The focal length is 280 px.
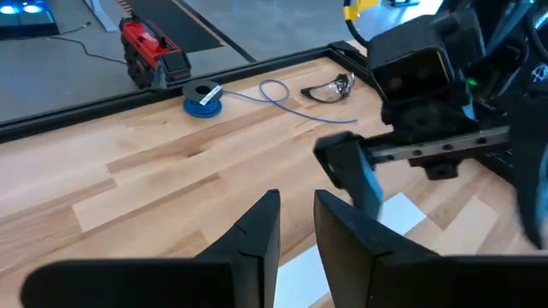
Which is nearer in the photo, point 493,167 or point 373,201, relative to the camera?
point 373,201

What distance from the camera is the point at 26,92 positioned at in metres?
1.58

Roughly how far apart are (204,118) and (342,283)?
44.0cm

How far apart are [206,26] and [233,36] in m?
0.27

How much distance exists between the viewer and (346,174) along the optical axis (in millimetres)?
222

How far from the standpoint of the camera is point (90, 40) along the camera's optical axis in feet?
6.75

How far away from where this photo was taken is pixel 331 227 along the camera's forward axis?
83 millimetres

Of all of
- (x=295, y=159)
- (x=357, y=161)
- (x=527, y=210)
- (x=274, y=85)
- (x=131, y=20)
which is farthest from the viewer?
(x=131, y=20)

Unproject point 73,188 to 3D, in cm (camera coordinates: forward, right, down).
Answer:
(34.8, -25.7, 4.1)

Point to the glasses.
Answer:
(330, 88)

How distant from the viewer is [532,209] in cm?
15.7

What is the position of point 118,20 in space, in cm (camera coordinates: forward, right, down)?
(229.9, -131.8, -113.6)

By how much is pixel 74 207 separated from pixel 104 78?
1.80m

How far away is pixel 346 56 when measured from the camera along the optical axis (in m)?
0.70

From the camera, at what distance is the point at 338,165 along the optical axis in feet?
0.74

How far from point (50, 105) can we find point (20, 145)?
152.7 centimetres

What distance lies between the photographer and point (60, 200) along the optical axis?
0.33m

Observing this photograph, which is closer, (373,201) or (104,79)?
(373,201)
